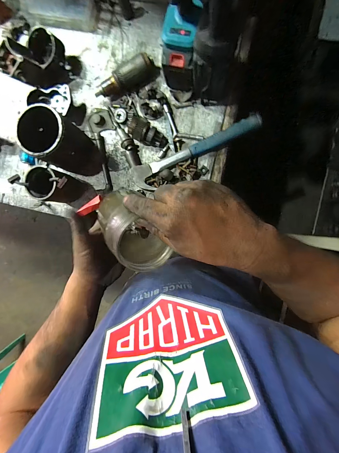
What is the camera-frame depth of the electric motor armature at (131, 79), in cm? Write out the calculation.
Edges: (96, 97), (152, 59)
True size across the view ~ 16.6 cm
Apparent size = sqrt((152 - 96)**2 + (97 - 59)**2) = 68 px
Focal length ~ 220 px
Depth = focal length * true size / apparent size = 220 * 16.6 / 68 = 53.7 cm
